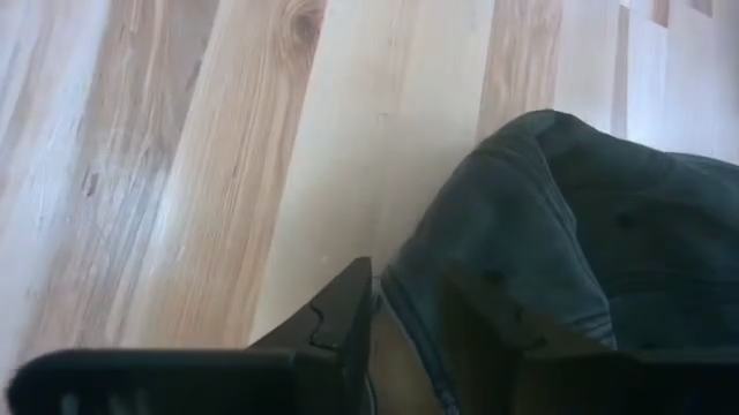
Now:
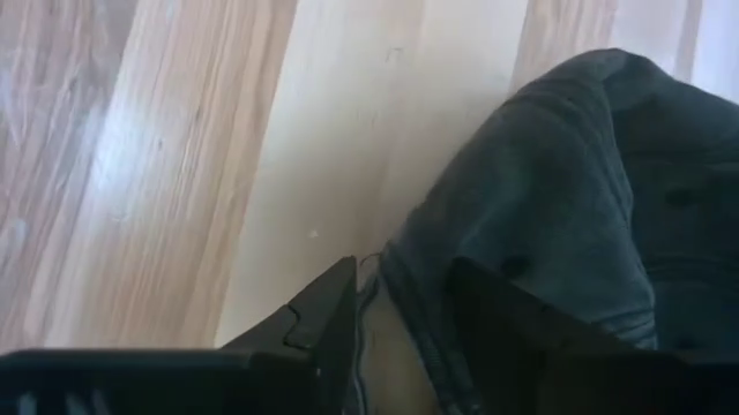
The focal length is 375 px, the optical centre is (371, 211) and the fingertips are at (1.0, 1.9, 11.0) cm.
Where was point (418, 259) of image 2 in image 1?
[411, 278]
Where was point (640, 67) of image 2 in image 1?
[566, 123]
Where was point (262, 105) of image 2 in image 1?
[283, 161]
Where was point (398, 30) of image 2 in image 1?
[385, 100]
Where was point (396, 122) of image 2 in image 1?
[385, 171]
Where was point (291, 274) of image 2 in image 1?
[307, 292]
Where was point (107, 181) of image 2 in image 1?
[169, 222]
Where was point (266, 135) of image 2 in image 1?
[286, 184]
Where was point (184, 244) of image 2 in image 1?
[224, 271]
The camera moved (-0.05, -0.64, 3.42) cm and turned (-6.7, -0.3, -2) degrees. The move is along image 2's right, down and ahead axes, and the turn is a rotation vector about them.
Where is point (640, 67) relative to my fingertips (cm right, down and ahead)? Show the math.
In image 1: (566, 123)
Lens distortion: small
Without the rotation = (566, 123) rotated by (6.7, 0.3, 2) degrees = (579, 82)
Disparity in x = 579 - 640 = -61 px
Pixels from centre = 579 - 371 = 208 px
Depth = (focal length * move right - pixels from centre * move ahead) / disparity = (375 * (-0.05) - 208 * 3.42) / (-61) = (-18.75 - 711.36) / (-61) = -730.11 / (-61) = 12.0 cm
Right of the camera = (x - centre x) * depth / focal length = (640 - 371) * 12.0 / 375 = 8.6 cm
Down from the camera = (y - centre y) * depth / focal length = (67 - 211) * 12.0 / 375 = -4.6 cm
Offset = (right, down, depth) - fingertips = (8.6, -4.6, 12.0) - (1.0, 1.9, 11.0) = (7.6, -6.5, 1.0) cm
Would the fingertips close on that exact spot? no
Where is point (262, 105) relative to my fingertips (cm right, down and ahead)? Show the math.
In image 1: (283, 161)
Lens distortion: small
Without the rotation = (283, 161) rotated by (6.7, 0.3, 2) degrees = (286, 112)
Disparity in x = 286 - 262 = 24 px
Pixels from centre = 286 - 371 = -85 px
Depth = (focal length * move right - pixels from centre * move ahead) / disparity = (375 * (-0.05) - (-85) * 3.42) / 24 = (-18.75 - (-290.7)) / 24 = 271.95 / 24 = 11.3 cm
Right of the camera = (x - centre x) * depth / focal length = (262 - 371) * 11.3 / 375 = -3.3 cm
Down from the camera = (y - centre y) * depth / focal length = (105 - 211) * 11.3 / 375 = -3.2 cm
Offset = (right, down, depth) - fingertips = (-3.3, -3.2, 11.3) - (1.0, 1.9, 11.0) = (-4.3, -5.1, 0.3) cm
Would the fingertips close on that exact spot? no
